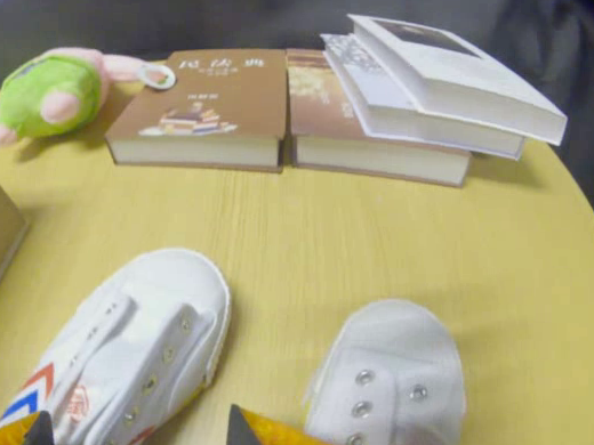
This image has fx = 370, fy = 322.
How much farther off is point (x=186, y=83) than the round table at pixel (x=314, y=248)? In centimetres, please. Round it. Just the number. Answer: 14
